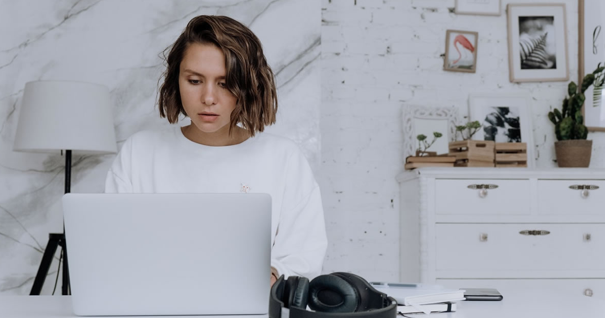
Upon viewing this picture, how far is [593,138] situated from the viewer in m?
3.06

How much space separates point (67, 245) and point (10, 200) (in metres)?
2.01

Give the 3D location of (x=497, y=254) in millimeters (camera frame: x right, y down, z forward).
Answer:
(875, 426, 2427)

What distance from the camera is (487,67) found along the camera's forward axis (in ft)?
10.1

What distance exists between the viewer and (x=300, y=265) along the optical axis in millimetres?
1336

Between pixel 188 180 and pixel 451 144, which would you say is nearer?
pixel 188 180

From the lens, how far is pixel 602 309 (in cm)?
102

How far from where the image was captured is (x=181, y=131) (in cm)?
164

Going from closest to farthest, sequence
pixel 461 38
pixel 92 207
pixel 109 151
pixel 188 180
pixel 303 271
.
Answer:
pixel 92 207, pixel 303 271, pixel 188 180, pixel 109 151, pixel 461 38

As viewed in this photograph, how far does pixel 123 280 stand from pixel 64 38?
82.7 inches

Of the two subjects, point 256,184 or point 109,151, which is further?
point 109,151

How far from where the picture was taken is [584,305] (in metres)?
1.06

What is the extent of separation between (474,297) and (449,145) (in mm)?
1678

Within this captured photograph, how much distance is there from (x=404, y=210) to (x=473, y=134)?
0.55 meters

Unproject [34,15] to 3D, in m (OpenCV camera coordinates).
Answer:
(-1.30, -0.69, 2.63)

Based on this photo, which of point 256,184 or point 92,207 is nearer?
point 92,207

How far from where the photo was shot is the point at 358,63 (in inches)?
119

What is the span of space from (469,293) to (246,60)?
2.63 ft

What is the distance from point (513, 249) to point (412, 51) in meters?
1.23

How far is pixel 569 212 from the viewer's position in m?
2.45

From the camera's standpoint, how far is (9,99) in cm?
261

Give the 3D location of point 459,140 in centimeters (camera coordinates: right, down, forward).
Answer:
(86, -10, 296)

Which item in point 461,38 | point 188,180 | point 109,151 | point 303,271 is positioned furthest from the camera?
point 461,38
